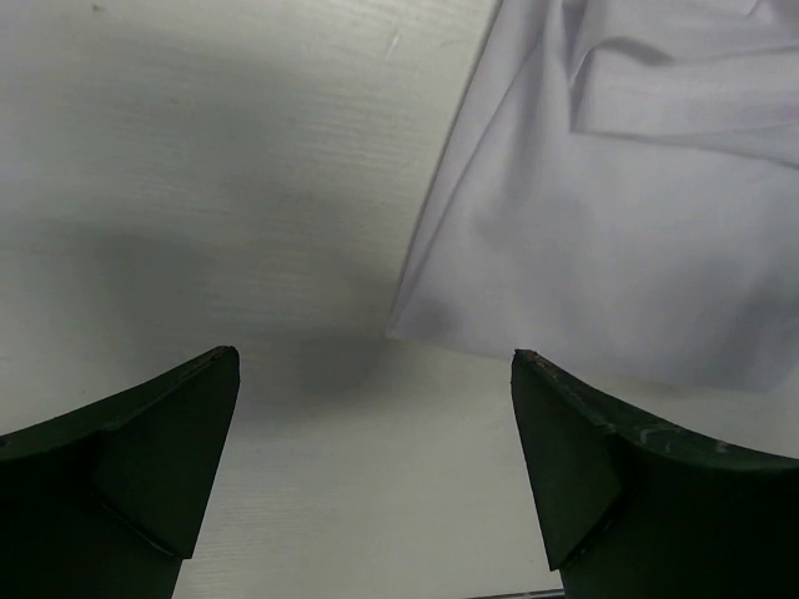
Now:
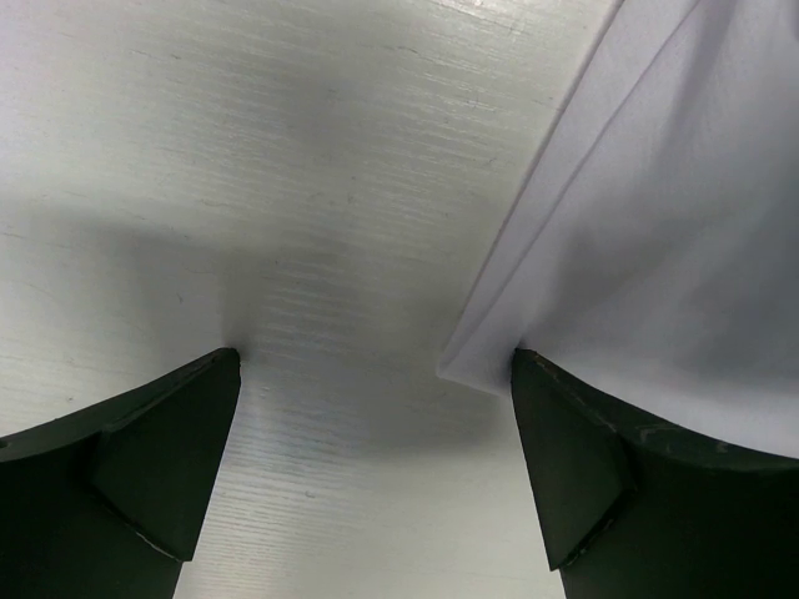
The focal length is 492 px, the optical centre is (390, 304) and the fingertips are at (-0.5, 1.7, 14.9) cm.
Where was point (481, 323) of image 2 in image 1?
[414, 291]
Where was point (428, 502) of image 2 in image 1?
[392, 449]
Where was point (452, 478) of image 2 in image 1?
[408, 424]
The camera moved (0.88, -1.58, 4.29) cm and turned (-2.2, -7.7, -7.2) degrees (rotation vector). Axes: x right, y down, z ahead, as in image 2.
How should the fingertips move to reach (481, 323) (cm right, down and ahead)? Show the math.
Match in image 1: (414, 291)
Lens distortion: small
With the camera's turn undone = (414, 291) rotated by (2.2, 7.7, 7.2) degrees = (484, 279)
Disparity in y = 279 - 323 = -44 px
Pixels from centre = 279 - 304 = -25 px
Depth = (focal length * move down - pixels from centre * move ahead) / disparity = (492 * (-1.58) - (-25) * 4.29) / (-44) = (-777.36 - (-107.25)) / (-44) = -670.11 / (-44) = 15.2 cm
Right of the camera = (x - centre x) * depth / focal length = (481 - 390) * 15.2 / 492 = 2.8 cm
Down from the camera = (y - centre y) * depth / focal length = (323 - 304) * 15.2 / 492 = 0.6 cm
Offset = (right, down, depth) - fingertips = (2.8, 0.6, 15.2) - (-0.5, 1.7, 14.9) = (3.3, -1.1, 0.3) cm
Between the fingers? maybe
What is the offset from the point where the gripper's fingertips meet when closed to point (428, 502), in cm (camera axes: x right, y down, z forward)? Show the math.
Match in image 1: (392, 449)
Lens distortion: small
With the camera's turn undone = (392, 449) rotated by (2.2, 7.7, 7.2) degrees = (441, 433)
Disparity in y = 433 - 502 = -69 px
Pixels from centre = 433 - 304 = 129 px
Depth = (focal length * move down - pixels from centre * move ahead) / disparity = (492 * (-1.58) - 129 * 4.29) / (-69) = (-777.36 - 553.41) / (-69) = -1330.77 / (-69) = 19.3 cm
Right of the camera = (x - centre x) * depth / focal length = (428 - 390) * 19.3 / 492 = 1.5 cm
Down from the camera = (y - centre y) * depth / focal length = (502 - 304) * 19.3 / 492 = 7.8 cm
Offset = (right, down, depth) - fingertips = (1.5, 7.8, 19.3) - (-0.5, 1.7, 14.9) = (2.0, 6.1, 4.4) cm
Between the fingers? no
